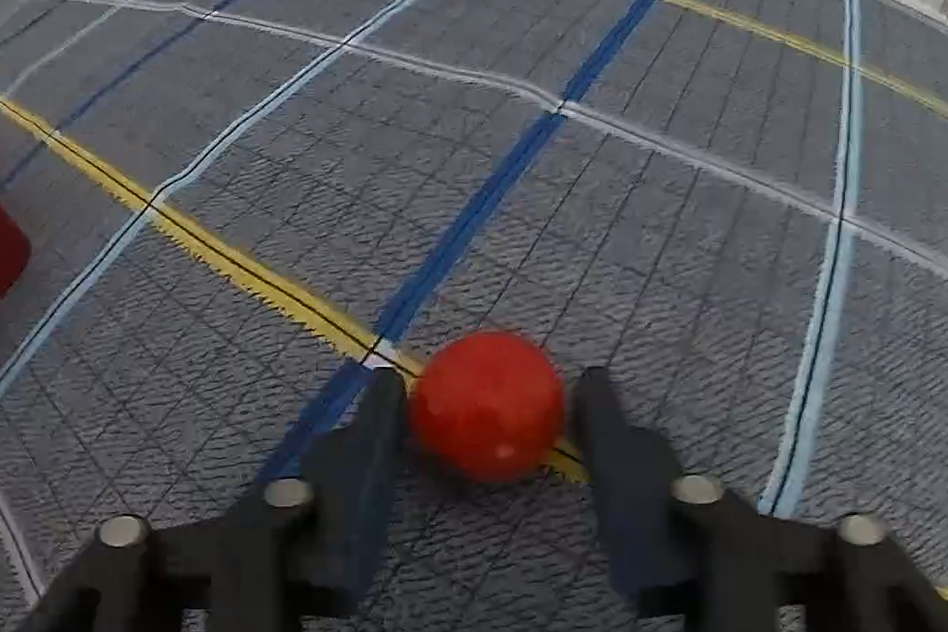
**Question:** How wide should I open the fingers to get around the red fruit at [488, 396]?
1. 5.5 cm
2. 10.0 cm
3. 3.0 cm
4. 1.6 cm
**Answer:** 3

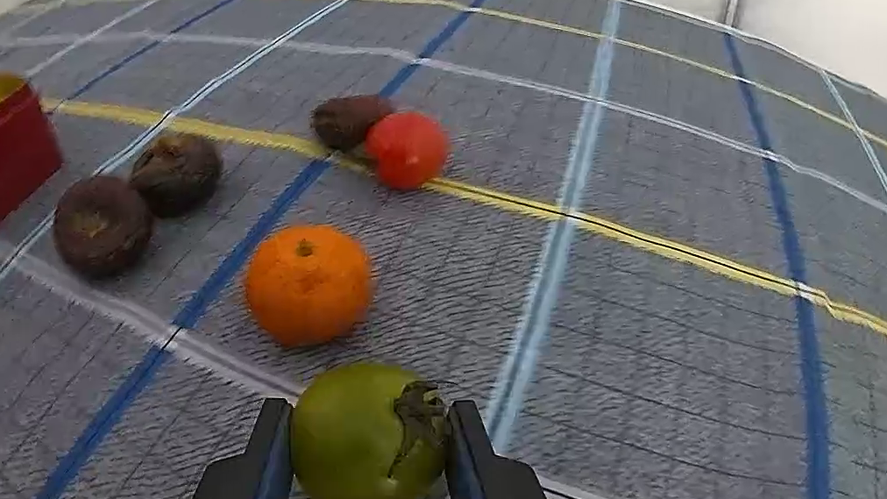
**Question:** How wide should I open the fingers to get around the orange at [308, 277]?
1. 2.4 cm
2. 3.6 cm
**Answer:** 2

